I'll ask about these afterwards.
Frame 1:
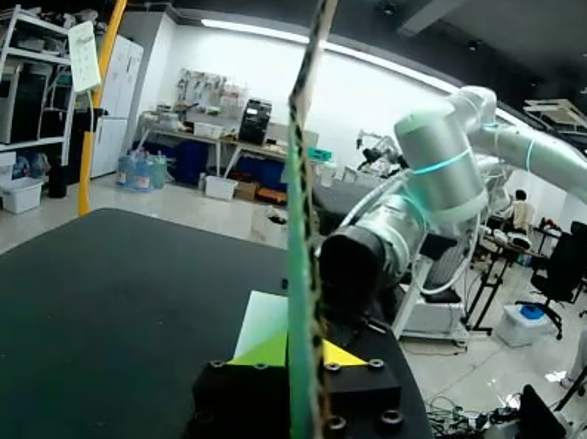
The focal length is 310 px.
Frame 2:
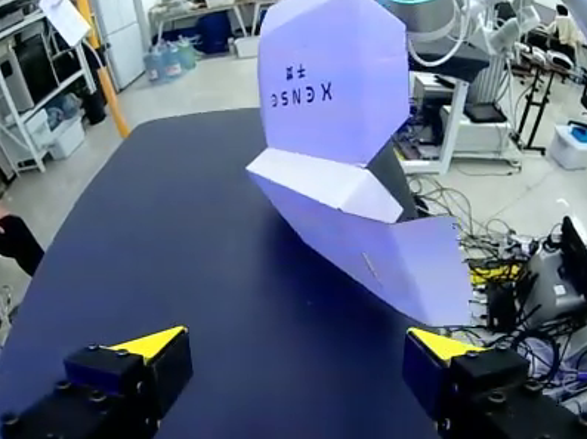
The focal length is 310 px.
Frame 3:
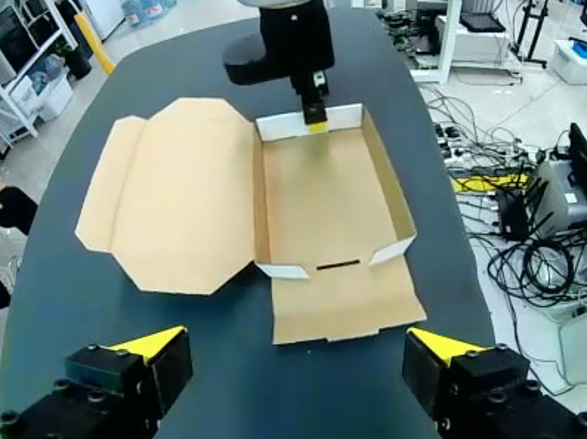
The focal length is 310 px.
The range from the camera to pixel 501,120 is 1.36 m.
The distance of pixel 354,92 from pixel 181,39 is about 0.51 m.
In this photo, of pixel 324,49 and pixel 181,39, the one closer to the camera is pixel 324,49.
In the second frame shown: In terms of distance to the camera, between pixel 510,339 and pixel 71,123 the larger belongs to pixel 71,123.
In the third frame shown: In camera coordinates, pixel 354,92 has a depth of 0.44 m.
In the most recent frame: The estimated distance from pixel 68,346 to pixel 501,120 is 1.90 m.
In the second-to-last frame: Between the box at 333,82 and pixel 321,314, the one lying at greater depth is pixel 321,314.
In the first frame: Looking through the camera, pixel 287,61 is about 4.53 m away.
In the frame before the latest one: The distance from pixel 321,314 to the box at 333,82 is 0.27 m.
